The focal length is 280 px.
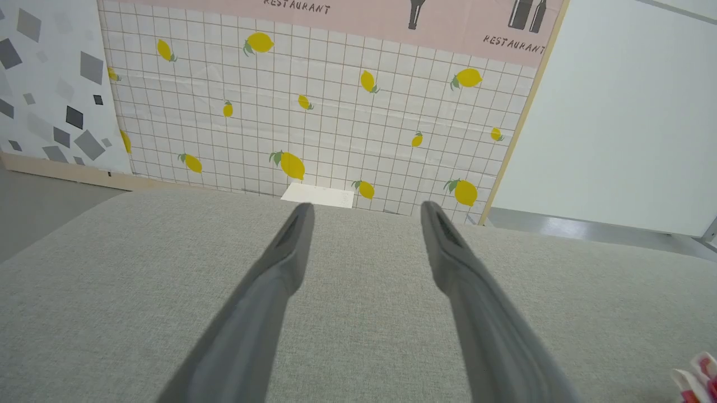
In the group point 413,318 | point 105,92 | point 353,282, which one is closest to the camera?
point 413,318

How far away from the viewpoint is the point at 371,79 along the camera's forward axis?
2.513ft

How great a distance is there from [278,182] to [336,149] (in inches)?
9.23

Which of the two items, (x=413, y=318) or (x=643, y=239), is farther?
(x=643, y=239)

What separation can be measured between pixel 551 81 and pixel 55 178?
1806mm

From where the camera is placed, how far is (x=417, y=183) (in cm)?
89.8

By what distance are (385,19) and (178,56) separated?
22.72 inches

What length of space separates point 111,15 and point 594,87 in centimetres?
149.6

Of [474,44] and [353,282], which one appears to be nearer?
[353,282]

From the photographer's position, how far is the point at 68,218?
31.76 inches

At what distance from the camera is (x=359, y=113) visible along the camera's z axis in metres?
0.808

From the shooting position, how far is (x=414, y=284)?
0.278 metres

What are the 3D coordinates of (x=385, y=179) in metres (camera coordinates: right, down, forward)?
(0.096, -0.035, 0.897)

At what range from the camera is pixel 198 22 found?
0.717 meters

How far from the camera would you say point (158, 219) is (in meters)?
0.332

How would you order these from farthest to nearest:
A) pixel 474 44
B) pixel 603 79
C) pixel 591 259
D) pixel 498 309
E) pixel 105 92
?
pixel 603 79
pixel 105 92
pixel 474 44
pixel 591 259
pixel 498 309

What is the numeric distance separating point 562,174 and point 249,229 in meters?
1.177

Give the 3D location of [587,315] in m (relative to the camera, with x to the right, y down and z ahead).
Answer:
(0.236, 0.128, 0.267)

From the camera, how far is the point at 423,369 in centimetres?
20.1

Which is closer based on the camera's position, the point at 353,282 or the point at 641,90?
the point at 353,282

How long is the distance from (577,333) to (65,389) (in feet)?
1.315

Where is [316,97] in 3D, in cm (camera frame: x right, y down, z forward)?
(-11.2, -27.0, 79.3)

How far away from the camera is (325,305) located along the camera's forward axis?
0.241 metres
